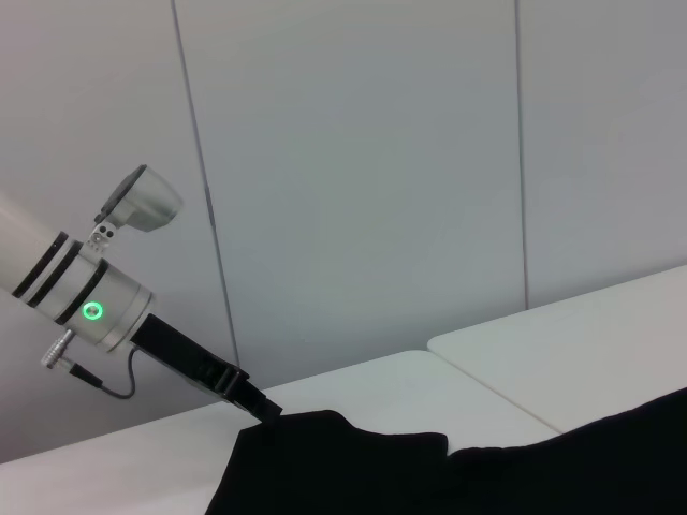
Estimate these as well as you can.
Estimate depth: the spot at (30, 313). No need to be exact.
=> It's 0.71 metres away.
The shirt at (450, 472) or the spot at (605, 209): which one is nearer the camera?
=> The shirt at (450, 472) is the nearer one.
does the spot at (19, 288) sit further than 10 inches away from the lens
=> Yes.
